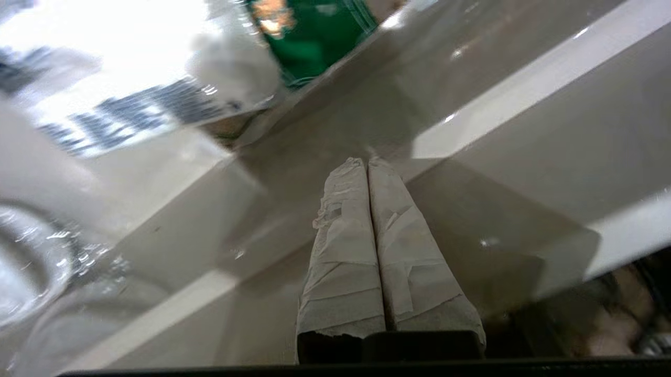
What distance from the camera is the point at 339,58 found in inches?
7.54

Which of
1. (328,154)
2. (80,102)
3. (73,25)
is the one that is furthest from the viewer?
(328,154)

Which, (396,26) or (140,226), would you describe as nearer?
(396,26)

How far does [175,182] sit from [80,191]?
8.3 centimetres

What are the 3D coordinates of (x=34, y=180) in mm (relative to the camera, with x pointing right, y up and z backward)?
(-259, 6, -285)

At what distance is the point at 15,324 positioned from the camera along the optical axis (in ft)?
1.08

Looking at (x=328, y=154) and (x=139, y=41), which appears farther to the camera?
(x=328, y=154)

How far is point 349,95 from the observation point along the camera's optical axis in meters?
0.23

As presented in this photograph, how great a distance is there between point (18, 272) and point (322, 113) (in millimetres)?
294

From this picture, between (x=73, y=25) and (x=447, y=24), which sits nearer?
(x=73, y=25)

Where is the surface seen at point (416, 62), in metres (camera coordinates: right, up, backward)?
(0.049, 0.080, -0.215)

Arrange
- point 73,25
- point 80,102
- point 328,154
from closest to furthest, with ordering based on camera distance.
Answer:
point 73,25 < point 80,102 < point 328,154

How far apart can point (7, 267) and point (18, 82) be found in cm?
19.1

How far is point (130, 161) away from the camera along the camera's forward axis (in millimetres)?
281

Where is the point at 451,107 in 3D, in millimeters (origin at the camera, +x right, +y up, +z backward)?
(73, 53, -220)

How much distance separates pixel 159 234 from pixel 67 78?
0.552ft

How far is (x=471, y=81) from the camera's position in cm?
21.3

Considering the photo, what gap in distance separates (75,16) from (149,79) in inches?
1.39

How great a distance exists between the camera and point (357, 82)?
22.5 centimetres

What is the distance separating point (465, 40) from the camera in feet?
0.68

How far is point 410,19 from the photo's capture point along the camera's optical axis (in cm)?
19.1

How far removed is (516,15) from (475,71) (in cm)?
3.6

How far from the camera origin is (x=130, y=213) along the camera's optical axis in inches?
12.36
